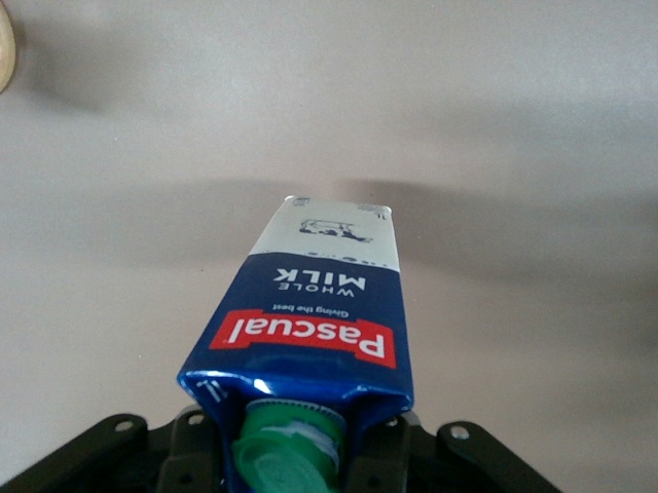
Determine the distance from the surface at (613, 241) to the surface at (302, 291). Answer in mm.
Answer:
388 millimeters
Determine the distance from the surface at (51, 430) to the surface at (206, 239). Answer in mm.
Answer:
394 millimeters
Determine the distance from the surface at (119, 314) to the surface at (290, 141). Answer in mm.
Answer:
298 millimeters
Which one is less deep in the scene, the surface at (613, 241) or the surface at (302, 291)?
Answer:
the surface at (302, 291)
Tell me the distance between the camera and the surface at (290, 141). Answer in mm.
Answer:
390 millimeters
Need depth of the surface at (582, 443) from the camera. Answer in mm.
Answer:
495 millimeters
